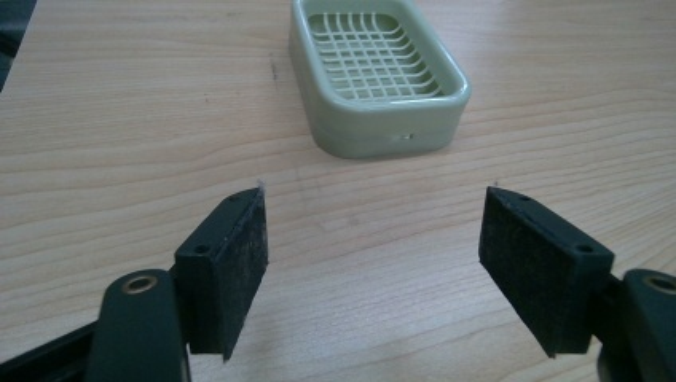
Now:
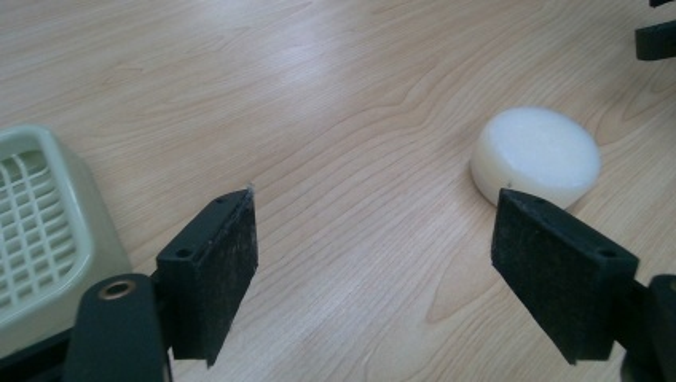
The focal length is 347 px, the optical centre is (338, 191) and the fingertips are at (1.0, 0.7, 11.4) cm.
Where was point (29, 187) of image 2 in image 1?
[382, 39]
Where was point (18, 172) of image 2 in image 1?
[371, 27]
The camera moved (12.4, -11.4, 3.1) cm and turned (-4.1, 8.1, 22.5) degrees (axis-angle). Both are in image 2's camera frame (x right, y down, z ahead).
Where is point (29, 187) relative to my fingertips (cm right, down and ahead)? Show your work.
Same point in image 1: (382, 39)
Lens distortion: small
Corrected for the turn = (382, 39) rotated by (4.1, -8.1, -22.5) degrees = (266, 12)
Disparity in x = 266 - 29 = 237 px
Pixels from centre = 266 - 338 = -72 px
Depth = (focal length · move right - pixels from centre · move ahead) / disparity = (347 · 12.4 - (-72) · 3.1) / 237 = (4302.8 - (-223.2)) / 237 = 4526 / 237 = 19.1 cm
Right of the camera ≈ -17.2 cm
Down from the camera ≈ -0.2 cm
From the fingertips = (right, down, depth) - fingertips = (-17.2, -0.2, 19.1) - (1.0, 0.7, 11.4) = (-18.2, -0.9, 7.7) cm
Would the fingertips close on that exact spot? no
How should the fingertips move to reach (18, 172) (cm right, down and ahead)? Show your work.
Same point in image 1: (371, 27)
Lens distortion: small
Corrected for the turn = (371, 27) rotated by (4.1, -8.1, -22.5) degrees = (250, 4)
Disparity in x = 250 - 18 = 232 px
Pixels from centre = 250 - 338 = -88 px
Depth = (focal length · move right - pixels from centre · move ahead) / disparity = (347 · 12.4 - (-88) · 3.1) / 232 = (4302.8 - (-272.8)) / 232 = 4575.6 / 232 = 19.7 cm
Right of the camera ≈ -18.4 cm
Down from the camera ≈ -1.1 cm
From the fingertips = (right, down, depth) - fingertips = (-18.4, -1.1, 19.7) - (1.0, 0.7, 11.4) = (-19.4, -1.8, 8.3) cm
Would the fingertips close on that exact spot? no
